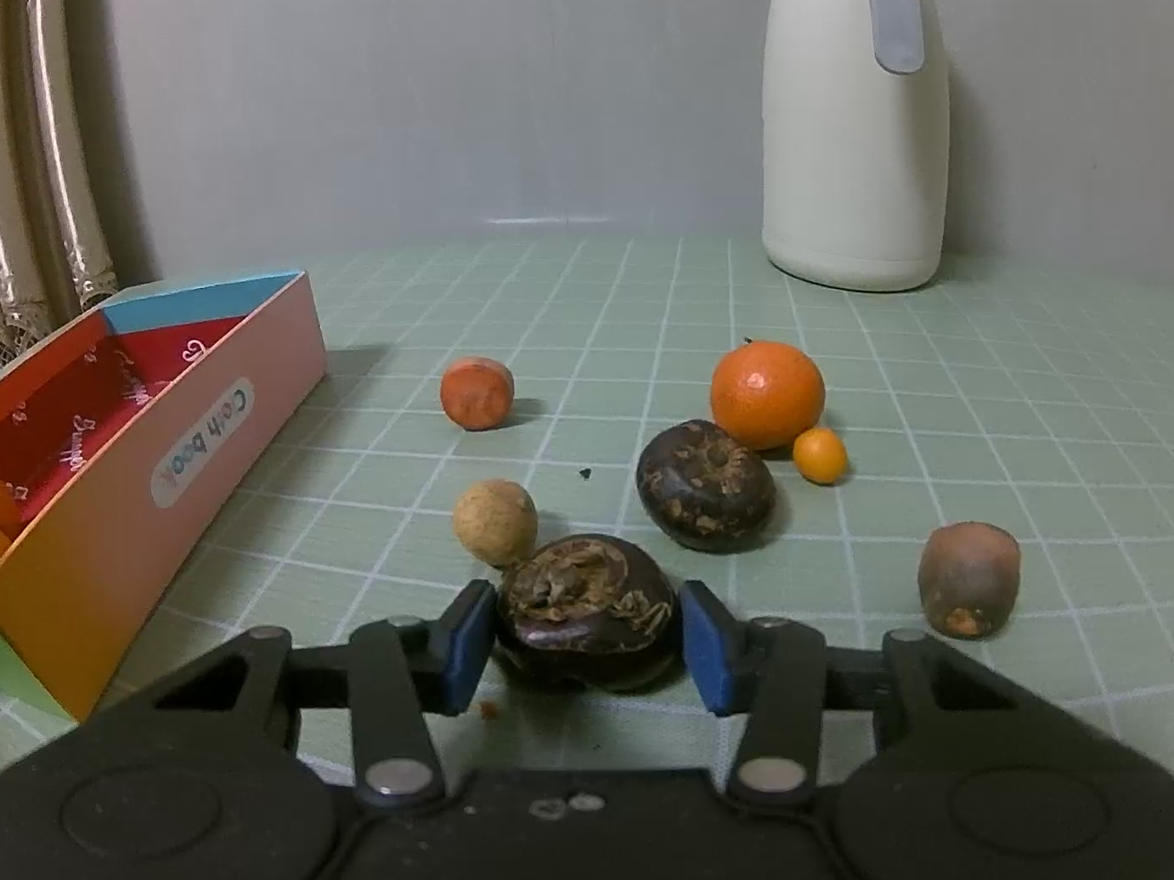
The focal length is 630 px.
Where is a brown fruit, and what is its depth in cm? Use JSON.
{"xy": [968, 564], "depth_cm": 14.1}
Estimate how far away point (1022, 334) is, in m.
0.315
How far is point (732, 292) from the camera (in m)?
0.382
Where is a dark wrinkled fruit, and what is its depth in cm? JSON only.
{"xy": [704, 487], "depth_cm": 18.2}
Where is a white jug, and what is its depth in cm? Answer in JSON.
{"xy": [855, 65], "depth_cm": 29.3}
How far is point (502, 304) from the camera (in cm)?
39.1
